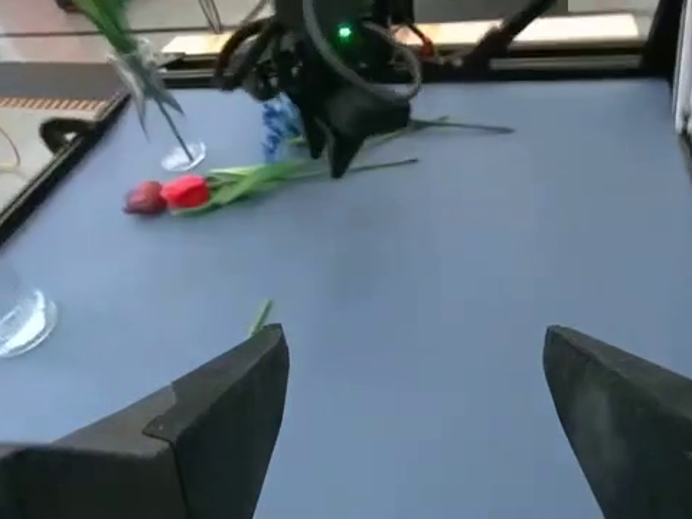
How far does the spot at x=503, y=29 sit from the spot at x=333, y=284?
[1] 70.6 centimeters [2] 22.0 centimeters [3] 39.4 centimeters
[3]
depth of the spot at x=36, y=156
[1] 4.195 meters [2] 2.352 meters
[2]
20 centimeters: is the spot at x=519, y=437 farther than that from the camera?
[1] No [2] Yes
[2]
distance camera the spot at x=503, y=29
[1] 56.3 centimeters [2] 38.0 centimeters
[1]
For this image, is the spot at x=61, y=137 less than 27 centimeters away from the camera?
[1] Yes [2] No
[2]
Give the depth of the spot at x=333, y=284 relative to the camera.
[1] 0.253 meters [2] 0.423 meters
[2]
